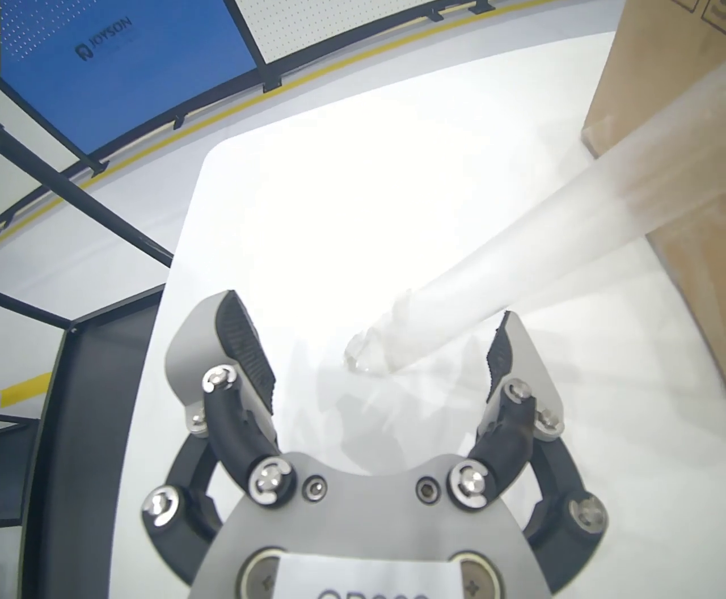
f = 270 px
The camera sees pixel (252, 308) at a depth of 213 mm.
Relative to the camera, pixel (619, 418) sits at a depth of 127 mm.
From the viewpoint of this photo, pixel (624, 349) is 140 mm away.
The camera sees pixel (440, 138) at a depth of 246 mm.
